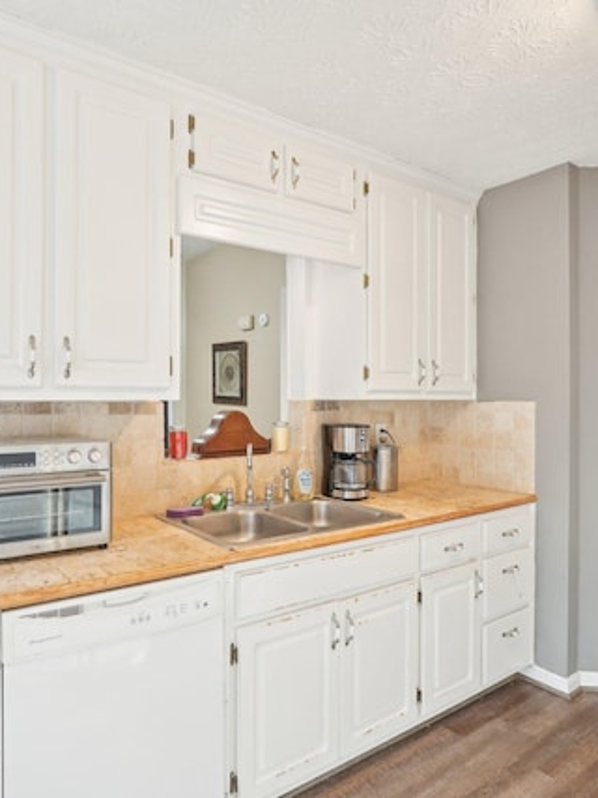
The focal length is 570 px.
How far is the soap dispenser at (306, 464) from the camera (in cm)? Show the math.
Opposite edges: (304, 437), (304, 500)
Actual size ≈ 28.7 cm
Apparent size = 500 - 437 = 63 px
Depth = focal length · actual size / apparent size = 570 · 28.7 / 63 = 259.7 cm
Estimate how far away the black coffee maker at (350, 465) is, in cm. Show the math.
Opposite edges: (347, 422), (347, 499)
Actual size ≈ 35.3 cm
Apparent size = 499 - 422 = 77 px
Depth = focal length · actual size / apparent size = 570 · 35.3 / 77 = 261.3 cm
